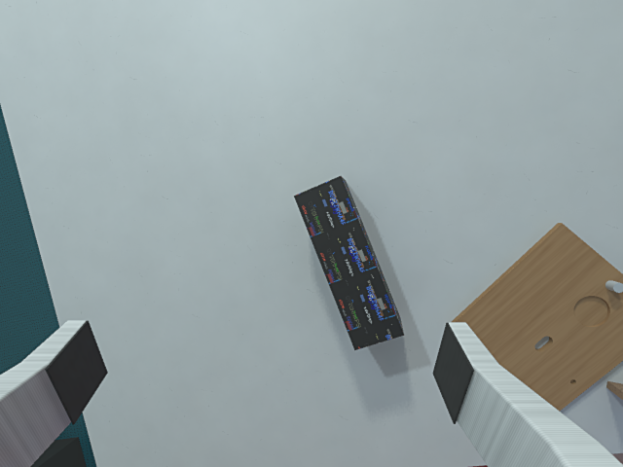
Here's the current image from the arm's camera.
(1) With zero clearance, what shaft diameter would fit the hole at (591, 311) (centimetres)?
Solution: 3.4
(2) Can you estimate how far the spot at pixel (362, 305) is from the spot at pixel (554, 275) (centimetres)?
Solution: 21.0
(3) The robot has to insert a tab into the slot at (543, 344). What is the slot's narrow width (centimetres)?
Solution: 1.1
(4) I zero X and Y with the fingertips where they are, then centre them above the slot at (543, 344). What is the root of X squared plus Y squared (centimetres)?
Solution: 23.5
